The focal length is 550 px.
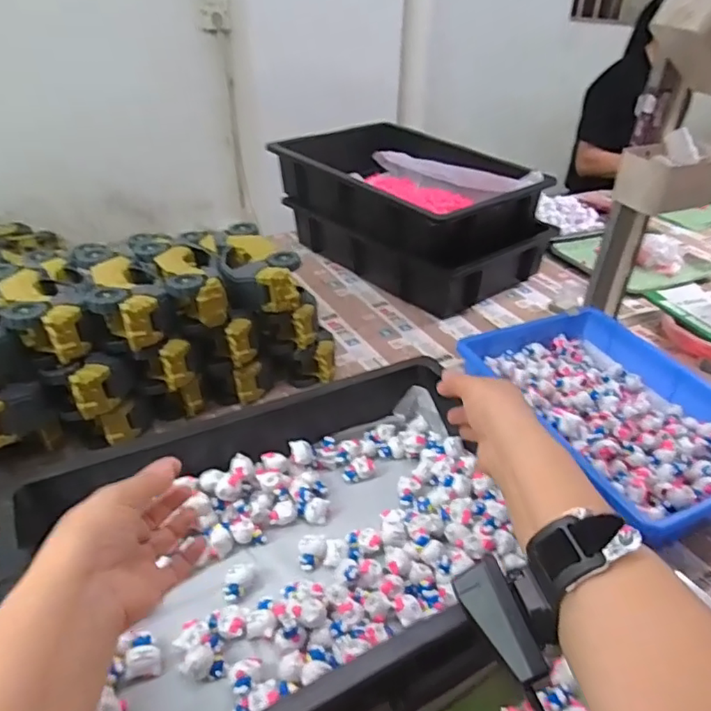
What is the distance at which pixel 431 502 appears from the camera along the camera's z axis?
0.530 m

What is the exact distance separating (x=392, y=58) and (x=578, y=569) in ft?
6.382

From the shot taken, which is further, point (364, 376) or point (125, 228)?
point (125, 228)

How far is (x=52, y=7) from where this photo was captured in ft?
5.643

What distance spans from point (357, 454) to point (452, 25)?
6.709 feet

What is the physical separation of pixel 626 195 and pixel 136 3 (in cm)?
162.9

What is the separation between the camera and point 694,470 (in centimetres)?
55.9

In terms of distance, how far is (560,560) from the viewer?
0.268 m

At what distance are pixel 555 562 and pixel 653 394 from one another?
19.56 inches

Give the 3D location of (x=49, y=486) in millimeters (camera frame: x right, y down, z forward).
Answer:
(-267, 118, 506)

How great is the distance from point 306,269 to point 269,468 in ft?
1.798

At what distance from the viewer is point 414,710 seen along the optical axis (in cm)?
37.2

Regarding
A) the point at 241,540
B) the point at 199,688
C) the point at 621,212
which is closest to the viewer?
the point at 199,688

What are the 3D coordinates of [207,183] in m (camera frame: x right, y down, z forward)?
(-0.498, -0.578, 2.035)

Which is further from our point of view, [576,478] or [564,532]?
[576,478]

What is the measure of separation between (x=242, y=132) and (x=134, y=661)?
184.4 centimetres

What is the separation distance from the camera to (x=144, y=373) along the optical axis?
646 millimetres

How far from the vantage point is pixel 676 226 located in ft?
4.436

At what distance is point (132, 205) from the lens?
2.008 meters

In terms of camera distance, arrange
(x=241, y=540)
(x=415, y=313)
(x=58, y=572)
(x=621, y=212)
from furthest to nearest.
(x=415, y=313)
(x=621, y=212)
(x=241, y=540)
(x=58, y=572)

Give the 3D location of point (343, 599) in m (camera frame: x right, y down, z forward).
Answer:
(-0.010, 0.209, 0.455)

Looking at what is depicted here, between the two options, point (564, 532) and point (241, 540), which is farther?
point (241, 540)

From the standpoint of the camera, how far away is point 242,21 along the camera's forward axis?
5.925 ft
